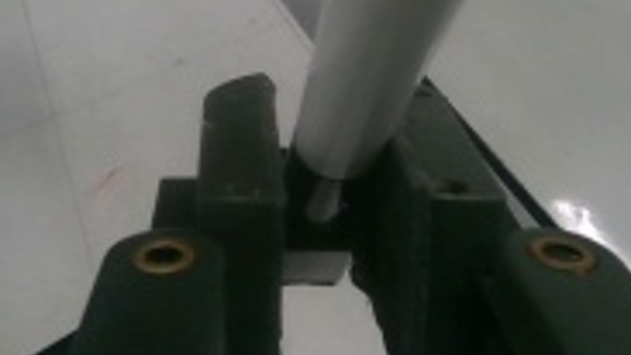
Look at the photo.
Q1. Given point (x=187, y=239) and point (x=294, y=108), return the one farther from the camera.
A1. Point (x=294, y=108)

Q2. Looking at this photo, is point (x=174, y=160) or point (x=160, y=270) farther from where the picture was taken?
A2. Point (x=174, y=160)

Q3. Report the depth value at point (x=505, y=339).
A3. 3.0 inches

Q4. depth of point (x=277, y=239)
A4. 2.9 inches

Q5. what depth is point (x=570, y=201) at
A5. 6.6 inches

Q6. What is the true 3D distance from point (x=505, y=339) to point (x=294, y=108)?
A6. 7.0 inches

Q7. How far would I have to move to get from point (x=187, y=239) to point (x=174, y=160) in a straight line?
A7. 6.8 inches

